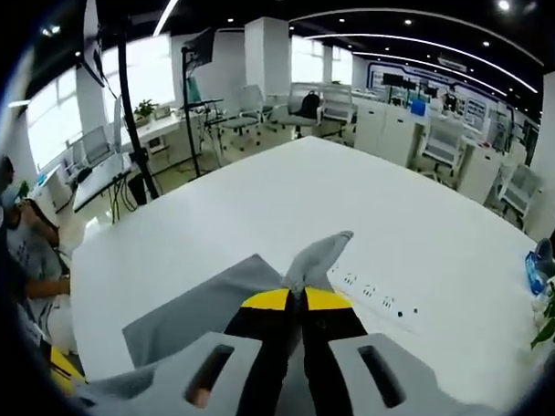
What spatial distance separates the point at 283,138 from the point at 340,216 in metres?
2.88

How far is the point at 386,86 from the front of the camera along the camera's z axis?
13.165 feet

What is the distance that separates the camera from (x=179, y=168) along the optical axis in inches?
104.34

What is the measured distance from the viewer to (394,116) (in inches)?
71.49

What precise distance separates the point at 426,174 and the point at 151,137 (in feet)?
10.77

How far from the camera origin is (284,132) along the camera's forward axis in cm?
331.4

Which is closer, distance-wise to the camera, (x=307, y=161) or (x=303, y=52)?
(x=307, y=161)

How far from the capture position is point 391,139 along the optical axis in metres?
1.99

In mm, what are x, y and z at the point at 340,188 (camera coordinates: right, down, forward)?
(185, -58, 549)

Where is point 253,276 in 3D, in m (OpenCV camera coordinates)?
(-0.045, 0.125, 0.335)

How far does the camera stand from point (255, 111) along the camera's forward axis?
2892 millimetres

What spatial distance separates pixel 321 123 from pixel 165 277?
279.7 centimetres

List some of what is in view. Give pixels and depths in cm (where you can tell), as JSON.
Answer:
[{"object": "table", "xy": [373, 219], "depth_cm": 43.4}, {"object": "person", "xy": [30, 254]}, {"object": "towel", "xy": [194, 309], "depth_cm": 27.8}]

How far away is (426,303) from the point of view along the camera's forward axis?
24.2 cm

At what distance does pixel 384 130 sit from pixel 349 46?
5.76 m

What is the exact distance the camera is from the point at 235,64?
379.7 cm

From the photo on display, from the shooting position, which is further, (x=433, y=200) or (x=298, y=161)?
(x=298, y=161)

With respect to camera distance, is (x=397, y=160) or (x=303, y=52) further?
(x=303, y=52)
